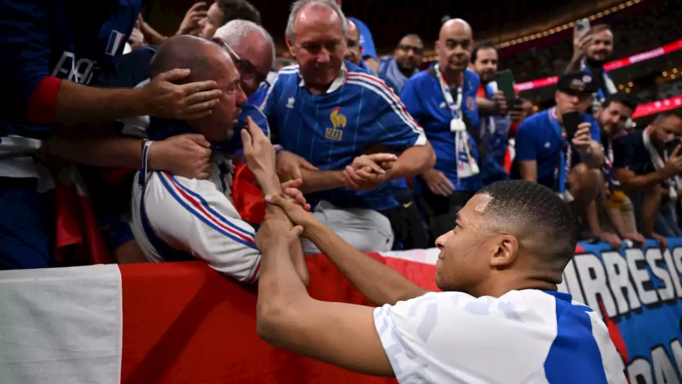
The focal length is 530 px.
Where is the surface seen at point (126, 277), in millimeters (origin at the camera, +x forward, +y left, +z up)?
(1393, 565, -223)

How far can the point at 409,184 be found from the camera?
346cm

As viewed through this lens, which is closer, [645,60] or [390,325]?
[390,325]

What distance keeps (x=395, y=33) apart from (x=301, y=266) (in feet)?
44.8

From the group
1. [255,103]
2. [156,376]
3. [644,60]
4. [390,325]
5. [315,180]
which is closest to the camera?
[390,325]

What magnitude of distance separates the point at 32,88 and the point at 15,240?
0.43 metres

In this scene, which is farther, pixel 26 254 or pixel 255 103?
pixel 255 103

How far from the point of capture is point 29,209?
1.58 m

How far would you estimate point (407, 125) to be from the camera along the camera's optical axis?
2381 mm

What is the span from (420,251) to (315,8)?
1167 millimetres

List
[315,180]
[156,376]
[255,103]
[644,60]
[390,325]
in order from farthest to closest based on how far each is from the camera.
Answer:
1. [644,60]
2. [255,103]
3. [315,180]
4. [156,376]
5. [390,325]

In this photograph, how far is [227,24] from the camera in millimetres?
2268

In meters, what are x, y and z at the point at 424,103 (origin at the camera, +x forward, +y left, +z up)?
(3.32, -0.52, 0.55)

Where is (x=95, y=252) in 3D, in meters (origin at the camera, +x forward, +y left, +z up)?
(1.68, 0.78, -0.19)

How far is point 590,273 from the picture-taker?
3262 mm

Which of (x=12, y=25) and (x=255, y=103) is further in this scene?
(x=255, y=103)

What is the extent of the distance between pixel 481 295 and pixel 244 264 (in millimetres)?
682

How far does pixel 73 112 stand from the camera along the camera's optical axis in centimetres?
150

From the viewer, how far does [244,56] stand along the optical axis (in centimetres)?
215

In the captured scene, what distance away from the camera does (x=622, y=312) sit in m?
3.31

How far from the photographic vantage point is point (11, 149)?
1.54 metres

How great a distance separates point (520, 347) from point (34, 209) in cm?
141

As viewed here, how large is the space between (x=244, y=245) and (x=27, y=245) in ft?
2.04
